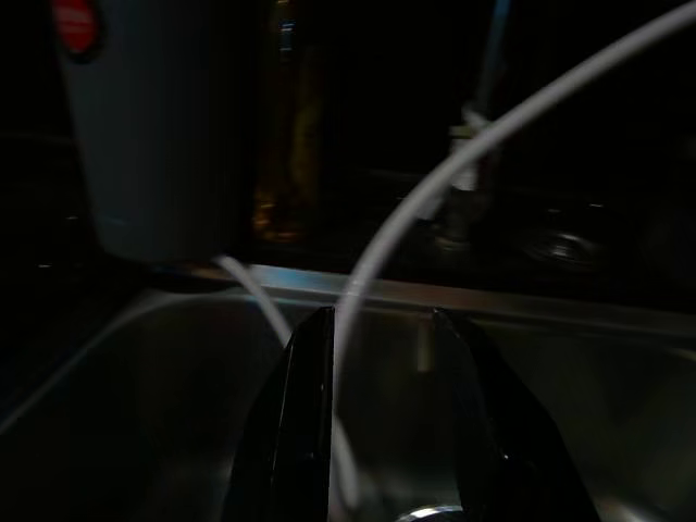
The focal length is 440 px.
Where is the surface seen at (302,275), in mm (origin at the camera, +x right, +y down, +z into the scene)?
(-39, 18, 383)

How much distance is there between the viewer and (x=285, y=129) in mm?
358

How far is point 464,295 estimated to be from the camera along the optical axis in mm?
381

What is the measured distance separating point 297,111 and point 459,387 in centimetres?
31.1

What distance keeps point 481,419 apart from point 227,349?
12.80 inches

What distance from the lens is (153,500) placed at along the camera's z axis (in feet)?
1.210

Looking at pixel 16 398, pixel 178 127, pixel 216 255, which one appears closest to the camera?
pixel 16 398

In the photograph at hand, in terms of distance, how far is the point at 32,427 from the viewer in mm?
249

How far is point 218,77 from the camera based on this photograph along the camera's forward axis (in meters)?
0.300

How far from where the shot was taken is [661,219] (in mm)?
413

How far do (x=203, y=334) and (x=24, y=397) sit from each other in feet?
0.439

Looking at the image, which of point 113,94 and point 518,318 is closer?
point 113,94

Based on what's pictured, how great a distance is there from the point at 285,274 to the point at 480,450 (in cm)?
32.0

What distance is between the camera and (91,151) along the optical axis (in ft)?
1.027

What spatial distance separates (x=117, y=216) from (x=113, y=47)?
0.392 feet

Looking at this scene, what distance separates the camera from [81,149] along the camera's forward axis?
324 mm

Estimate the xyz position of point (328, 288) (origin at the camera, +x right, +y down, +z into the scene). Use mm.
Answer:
(-16, 29, 378)

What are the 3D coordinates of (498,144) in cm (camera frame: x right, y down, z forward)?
(9.2, -6.7, 26.3)

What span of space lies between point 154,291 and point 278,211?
0.408ft

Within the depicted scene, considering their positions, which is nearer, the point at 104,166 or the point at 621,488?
the point at 104,166

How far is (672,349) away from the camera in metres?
0.352

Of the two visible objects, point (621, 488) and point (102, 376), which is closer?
point (102, 376)

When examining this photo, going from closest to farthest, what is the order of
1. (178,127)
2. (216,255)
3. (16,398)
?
(16,398), (178,127), (216,255)
